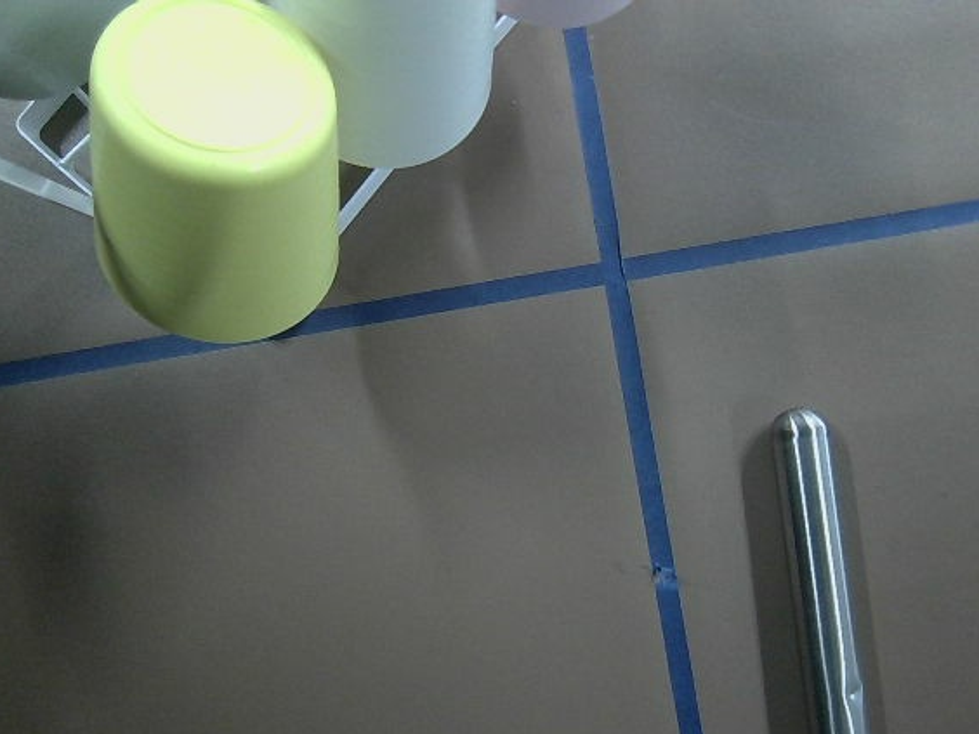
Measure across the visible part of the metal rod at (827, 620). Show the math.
Actual span ~ 2.1 cm
Edge pixels: (800, 624), (851, 618)
Span in pixels = sqrt((851 - 800)**2 + (624 - 618)**2) = 51 px
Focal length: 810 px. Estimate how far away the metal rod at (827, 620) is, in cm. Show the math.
Depth = focal length * actual span / span in pixels = 810 * 2.1 / 51 = 33.4 cm
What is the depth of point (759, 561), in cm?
34.9
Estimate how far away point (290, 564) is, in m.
0.348
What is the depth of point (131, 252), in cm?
22.3
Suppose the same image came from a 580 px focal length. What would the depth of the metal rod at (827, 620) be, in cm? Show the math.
Depth = focal length * actual span / span in pixels = 580 * 2.1 / 51 = 23.9 cm
